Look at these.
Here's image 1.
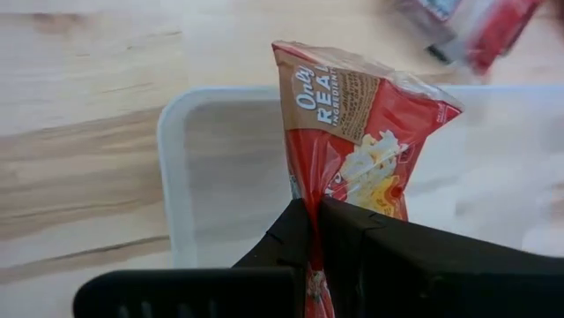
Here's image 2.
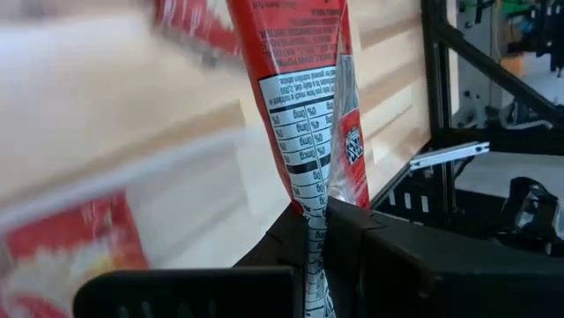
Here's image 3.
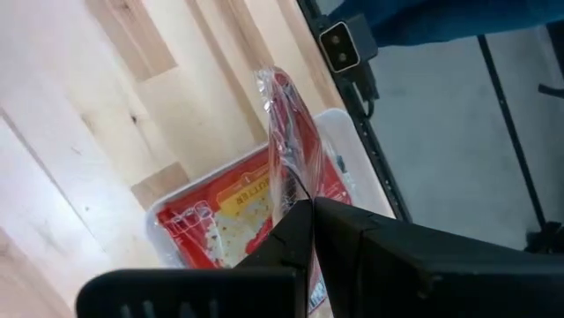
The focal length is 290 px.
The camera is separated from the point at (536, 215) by 73.0 inches.
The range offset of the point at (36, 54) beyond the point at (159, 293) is 7.3 inches.
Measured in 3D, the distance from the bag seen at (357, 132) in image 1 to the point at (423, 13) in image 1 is 5.8 inches.
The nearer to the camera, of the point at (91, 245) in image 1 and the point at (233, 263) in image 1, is the point at (91, 245) in image 1.
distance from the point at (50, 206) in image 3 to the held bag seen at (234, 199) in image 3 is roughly 5.8 inches
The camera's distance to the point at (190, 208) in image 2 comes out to 10.2 inches.
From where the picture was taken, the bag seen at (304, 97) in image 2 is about 3.4 inches away.
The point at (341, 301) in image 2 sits 2.7 inches from the camera.
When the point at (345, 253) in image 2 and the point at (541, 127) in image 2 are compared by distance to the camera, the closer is the point at (345, 253) in image 2.
